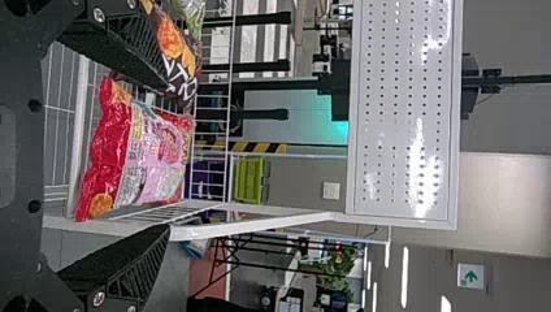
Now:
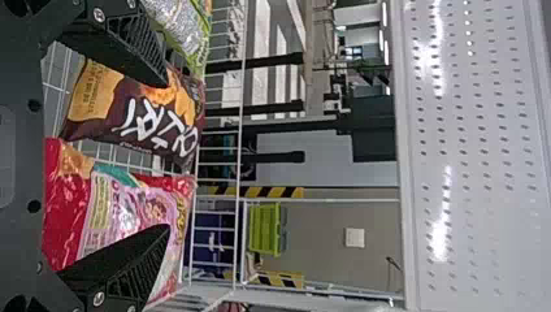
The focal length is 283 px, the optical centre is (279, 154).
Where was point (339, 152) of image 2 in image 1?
[320, 111]
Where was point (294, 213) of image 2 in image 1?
[277, 168]
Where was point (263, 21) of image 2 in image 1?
out of view
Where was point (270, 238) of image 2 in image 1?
[254, 188]
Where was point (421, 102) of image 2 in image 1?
[370, 65]
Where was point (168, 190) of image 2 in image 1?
[175, 125]
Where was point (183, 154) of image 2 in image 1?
[186, 98]
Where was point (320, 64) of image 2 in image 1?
[311, 23]
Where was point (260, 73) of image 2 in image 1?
[249, 31]
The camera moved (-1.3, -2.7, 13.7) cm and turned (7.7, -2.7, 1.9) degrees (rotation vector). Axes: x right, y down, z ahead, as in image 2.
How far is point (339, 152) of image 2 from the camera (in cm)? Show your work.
Same point in image 1: (320, 111)
Lens distortion: small
With the camera's turn undone = (320, 111) rotated by (-7.7, 2.7, -1.9) degrees = (332, 148)
Shift in x = 332 - 339 = -7 px, too small to triangulate
Depth ≈ 212.2 cm
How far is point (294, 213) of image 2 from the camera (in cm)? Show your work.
Same point in image 1: (277, 168)
Lens distortion: small
With the camera's turn undone = (277, 168) rotated by (-7.7, 2.7, -1.9) degrees = (292, 206)
Shift in y = 206 - 213 = -7 px, too small to triangulate
Depth ≈ 211.4 cm
